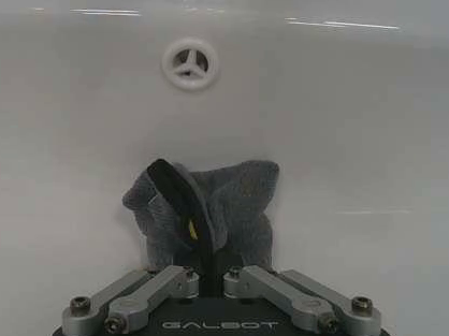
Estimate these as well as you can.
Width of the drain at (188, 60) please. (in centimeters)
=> The drain at (188, 60) is roughly 2.9 cm across.
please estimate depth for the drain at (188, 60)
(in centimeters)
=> Seen from the camera, the drain at (188, 60) lies at a depth of 21.5 cm.
